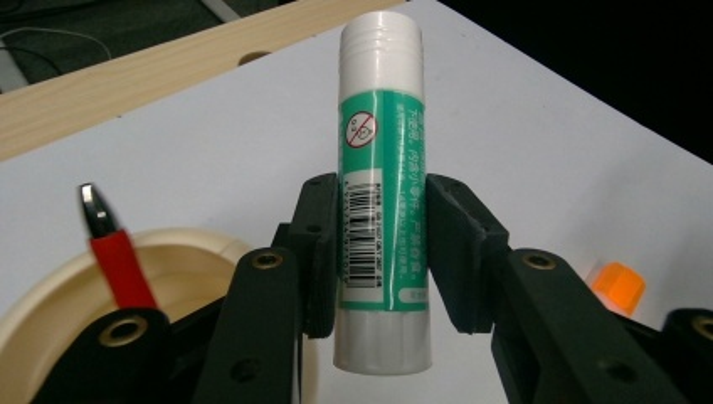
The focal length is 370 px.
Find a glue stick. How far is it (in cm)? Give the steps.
Location: (382, 339)
Opposite edges: (340, 193), (422, 193)
Span in pixels = 422 - 340 = 82 px
Real span ≈ 1.9 cm
Depth = focal length × real span / span in pixels = 370 × 1.9 / 82 = 8.6 cm
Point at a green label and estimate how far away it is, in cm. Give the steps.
Location: (382, 150)
Opposite edges: (384, 91), (384, 310)
Span in pixels = 310 - 91 = 219 px
Real span ≈ 5.0 cm
Depth = focal length × real span / span in pixels = 370 × 5.0 / 219 = 8.4 cm
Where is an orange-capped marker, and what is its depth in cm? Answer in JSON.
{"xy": [619, 283], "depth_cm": 24.0}
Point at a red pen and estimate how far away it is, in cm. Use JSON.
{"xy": [110, 241], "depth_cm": 11.0}
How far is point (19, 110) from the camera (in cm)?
29.5
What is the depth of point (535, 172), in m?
0.314
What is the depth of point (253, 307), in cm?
5.8
